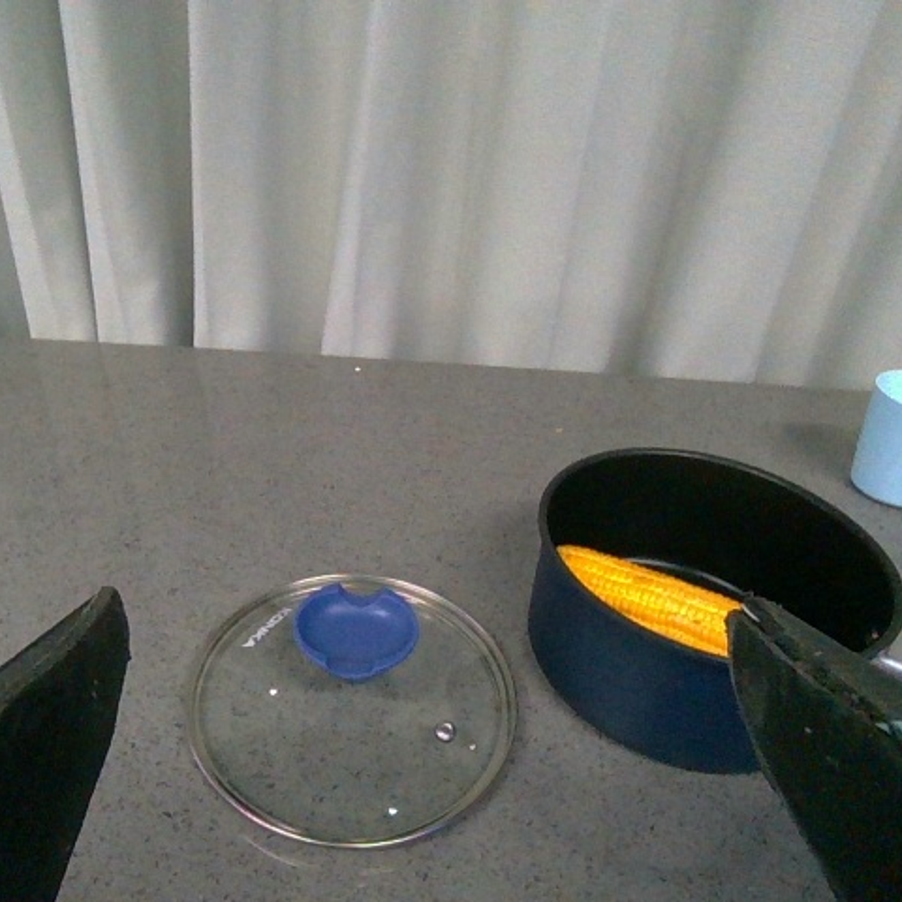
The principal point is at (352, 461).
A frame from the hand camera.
(1) Locate the lid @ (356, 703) in 3D relative to the camera. Output x, y, z in meters, where the axes are x right, y up, z forward.
Solution: (0.002, -0.124, 0.386)
(2) Report the vector from the camera to the corn as three numbers in meters, with axes x right, y up, z forward.
Solution: (0.154, -0.070, 0.363)
